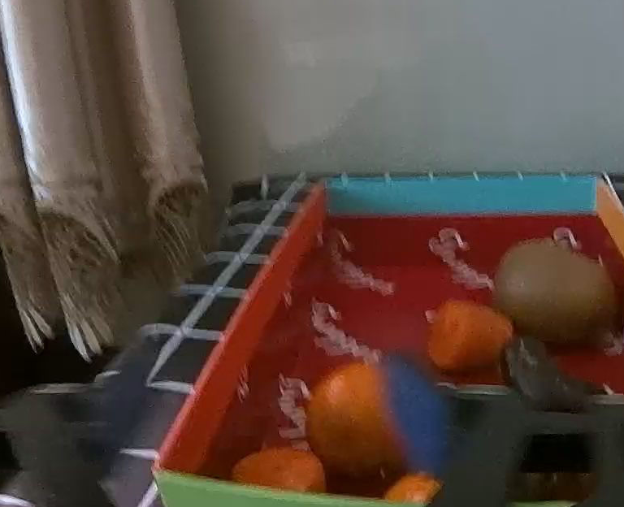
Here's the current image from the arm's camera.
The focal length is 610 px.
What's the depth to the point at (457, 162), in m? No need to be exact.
0.55 metres
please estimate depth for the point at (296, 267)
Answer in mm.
299 millimetres
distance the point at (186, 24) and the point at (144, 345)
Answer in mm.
374 millimetres
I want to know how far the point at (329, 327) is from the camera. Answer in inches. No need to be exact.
12 inches
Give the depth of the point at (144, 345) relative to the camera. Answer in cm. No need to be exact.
32 centimetres
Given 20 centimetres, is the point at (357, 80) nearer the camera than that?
No
